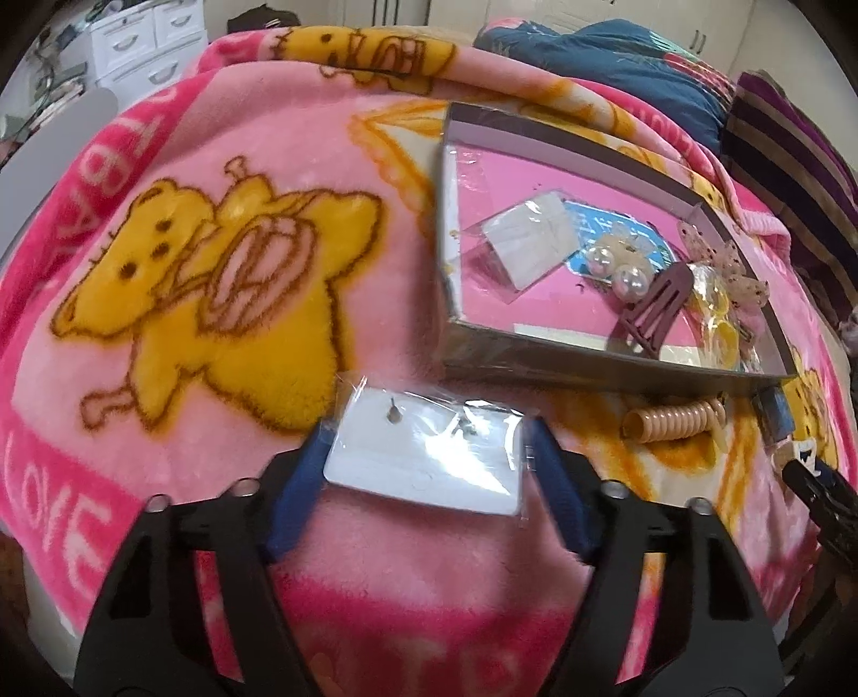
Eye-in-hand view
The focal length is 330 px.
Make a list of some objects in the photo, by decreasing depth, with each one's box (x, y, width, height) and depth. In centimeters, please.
- blue card: [564, 200, 113, 81]; 21.3 cm
- maroon hair clip: [619, 263, 75, 96]; 16.1 cm
- open cardboard box: [438, 103, 358, 294]; 15.7 cm
- beige spiral hair tie: [622, 398, 105, 53]; 12.5 cm

